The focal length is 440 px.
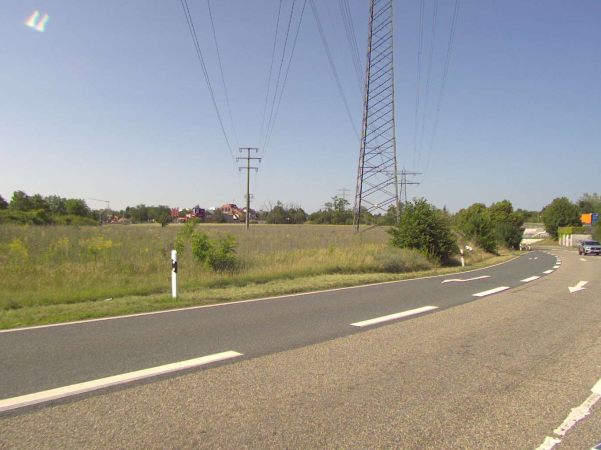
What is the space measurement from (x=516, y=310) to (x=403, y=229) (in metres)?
19.6

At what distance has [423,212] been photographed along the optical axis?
29233 mm

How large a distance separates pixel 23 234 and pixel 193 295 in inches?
788

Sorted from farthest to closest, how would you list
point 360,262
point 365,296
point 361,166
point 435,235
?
point 361,166
point 435,235
point 360,262
point 365,296

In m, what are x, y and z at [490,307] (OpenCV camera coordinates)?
(4.10, 1.73, 10.02)

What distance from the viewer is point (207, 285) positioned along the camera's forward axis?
12210mm

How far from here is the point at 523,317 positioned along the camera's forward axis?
866 centimetres

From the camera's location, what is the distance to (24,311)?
776cm

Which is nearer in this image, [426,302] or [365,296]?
[426,302]

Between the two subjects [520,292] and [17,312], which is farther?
[520,292]

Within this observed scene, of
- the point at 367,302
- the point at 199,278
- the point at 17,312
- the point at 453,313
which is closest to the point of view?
the point at 17,312

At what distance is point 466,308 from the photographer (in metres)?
9.66

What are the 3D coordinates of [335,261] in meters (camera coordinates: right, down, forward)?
(1.48, 1.53, 19.08)

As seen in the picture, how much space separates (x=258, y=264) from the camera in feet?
55.2

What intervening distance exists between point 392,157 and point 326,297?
5467 cm

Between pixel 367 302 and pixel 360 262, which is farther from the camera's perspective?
pixel 360 262

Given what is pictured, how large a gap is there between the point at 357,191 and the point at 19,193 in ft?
197

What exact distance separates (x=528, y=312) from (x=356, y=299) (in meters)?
3.48

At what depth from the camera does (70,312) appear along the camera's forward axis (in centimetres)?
779

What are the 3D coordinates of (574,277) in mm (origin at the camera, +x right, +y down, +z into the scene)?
(11020, 2043, 19004)

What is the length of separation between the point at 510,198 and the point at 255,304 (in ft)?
273

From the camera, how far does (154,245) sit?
82.4ft

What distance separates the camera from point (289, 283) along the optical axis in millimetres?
13346
